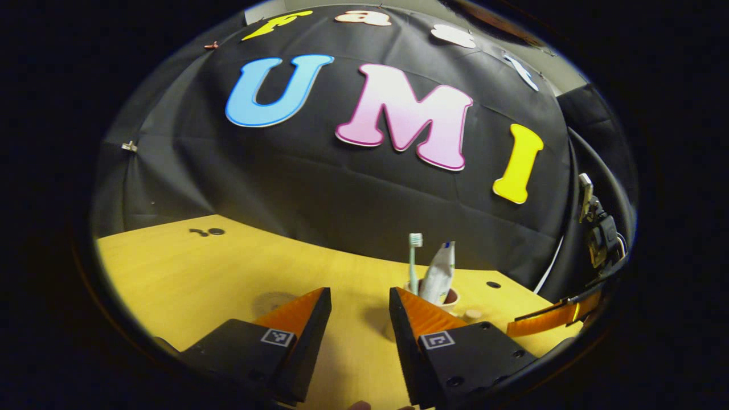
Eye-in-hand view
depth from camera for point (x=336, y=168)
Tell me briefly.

The camera sees point (x=336, y=168) at a depth of 45.3 centimetres.

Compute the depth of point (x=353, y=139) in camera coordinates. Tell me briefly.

The camera is separated from point (x=353, y=139) by 42.8 centimetres.

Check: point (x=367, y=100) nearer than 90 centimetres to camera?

Yep.

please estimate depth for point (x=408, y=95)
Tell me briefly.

Point (x=408, y=95) sits 39.7 centimetres from the camera.

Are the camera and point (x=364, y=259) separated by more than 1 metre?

Nope.

